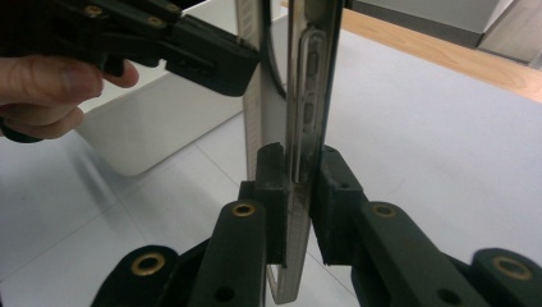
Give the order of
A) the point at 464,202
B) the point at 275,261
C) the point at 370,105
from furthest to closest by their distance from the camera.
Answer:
the point at 370,105 > the point at 464,202 > the point at 275,261

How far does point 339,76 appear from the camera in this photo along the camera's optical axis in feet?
1.19

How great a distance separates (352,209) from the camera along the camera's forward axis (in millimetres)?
74

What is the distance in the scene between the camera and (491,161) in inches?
10.26

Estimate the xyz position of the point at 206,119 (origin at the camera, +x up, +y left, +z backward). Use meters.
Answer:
(0.036, 0.068, -0.297)

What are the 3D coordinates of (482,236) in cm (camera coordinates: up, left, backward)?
(-6.6, -16.8, -21.9)

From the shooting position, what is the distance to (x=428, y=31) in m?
1.55

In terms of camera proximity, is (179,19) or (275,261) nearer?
(275,261)

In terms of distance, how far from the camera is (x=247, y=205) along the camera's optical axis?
0.07 m

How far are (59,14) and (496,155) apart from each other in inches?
13.43

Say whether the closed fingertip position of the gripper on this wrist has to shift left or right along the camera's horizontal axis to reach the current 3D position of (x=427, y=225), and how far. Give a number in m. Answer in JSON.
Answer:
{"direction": "right", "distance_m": 0.121}

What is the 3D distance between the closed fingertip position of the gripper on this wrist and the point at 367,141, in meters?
0.20

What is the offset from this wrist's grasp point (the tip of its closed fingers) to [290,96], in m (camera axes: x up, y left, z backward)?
(0.021, 0.004, 0.040)

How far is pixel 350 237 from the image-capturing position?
0.250 ft

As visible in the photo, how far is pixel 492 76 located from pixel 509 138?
140 mm

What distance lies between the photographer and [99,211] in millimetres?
264

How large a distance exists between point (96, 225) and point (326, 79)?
26.8cm

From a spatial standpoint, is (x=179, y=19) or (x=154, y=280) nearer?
(x=154, y=280)

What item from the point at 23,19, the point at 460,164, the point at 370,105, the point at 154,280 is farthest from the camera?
the point at 370,105

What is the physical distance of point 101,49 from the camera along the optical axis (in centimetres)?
11.0

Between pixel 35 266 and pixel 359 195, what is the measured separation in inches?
11.35

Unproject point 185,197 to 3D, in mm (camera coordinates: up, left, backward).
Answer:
(-43, 81, -265)

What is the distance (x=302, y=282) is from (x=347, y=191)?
0.16 meters

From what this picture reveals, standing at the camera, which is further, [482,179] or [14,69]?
[482,179]

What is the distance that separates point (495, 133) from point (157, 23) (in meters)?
0.32

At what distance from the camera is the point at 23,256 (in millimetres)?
241

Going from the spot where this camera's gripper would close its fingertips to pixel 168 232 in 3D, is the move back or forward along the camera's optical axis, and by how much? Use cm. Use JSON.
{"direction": "forward", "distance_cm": 13.2}
